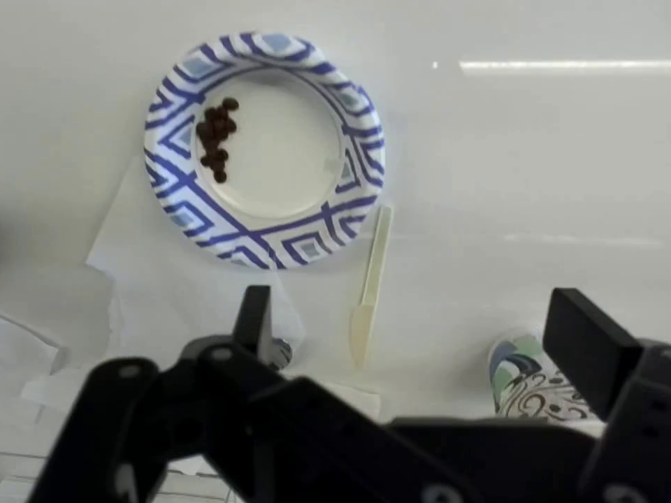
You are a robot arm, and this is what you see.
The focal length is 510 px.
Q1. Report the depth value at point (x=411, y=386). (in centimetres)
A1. 43.1

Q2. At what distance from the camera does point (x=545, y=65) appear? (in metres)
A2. 0.309

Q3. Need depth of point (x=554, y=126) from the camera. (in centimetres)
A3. 32.5

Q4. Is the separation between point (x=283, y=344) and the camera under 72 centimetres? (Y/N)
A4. Y

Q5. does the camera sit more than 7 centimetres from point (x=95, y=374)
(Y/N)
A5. Y

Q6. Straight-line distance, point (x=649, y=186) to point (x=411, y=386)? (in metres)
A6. 0.226

